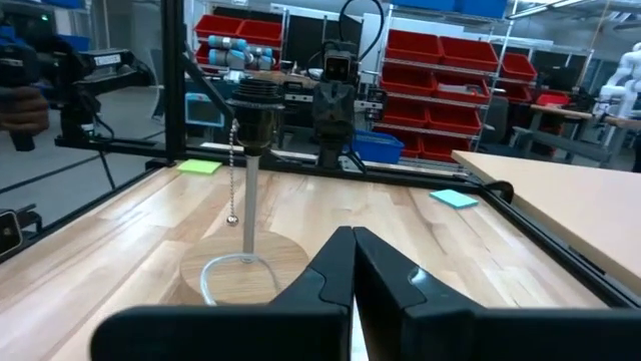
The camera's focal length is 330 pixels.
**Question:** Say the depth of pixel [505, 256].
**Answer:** 19.4 inches

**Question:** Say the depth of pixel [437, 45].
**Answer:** 123.2 inches

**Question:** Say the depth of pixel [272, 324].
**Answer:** 1.3 inches

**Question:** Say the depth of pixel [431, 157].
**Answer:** 130.6 inches

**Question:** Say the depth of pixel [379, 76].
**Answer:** 124.8 inches

